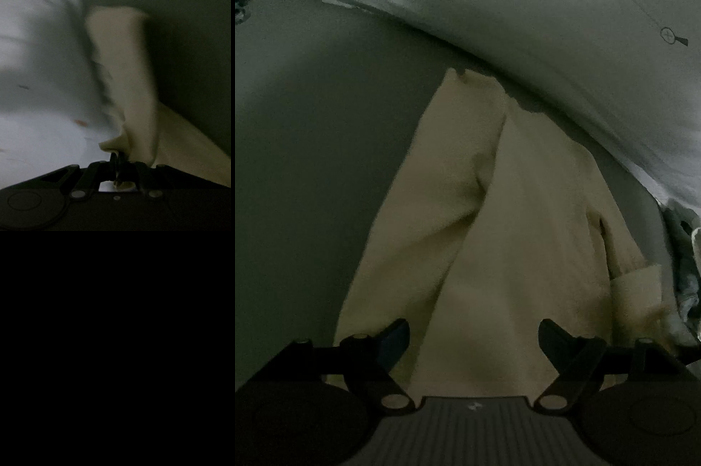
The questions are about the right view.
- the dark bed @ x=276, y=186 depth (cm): 16.3
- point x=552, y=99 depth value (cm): 39.5
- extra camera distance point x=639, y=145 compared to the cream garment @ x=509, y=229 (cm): 15.7
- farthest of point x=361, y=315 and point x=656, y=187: point x=656, y=187
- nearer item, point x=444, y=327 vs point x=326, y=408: point x=326, y=408
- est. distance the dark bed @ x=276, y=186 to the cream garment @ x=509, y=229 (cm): 20.2
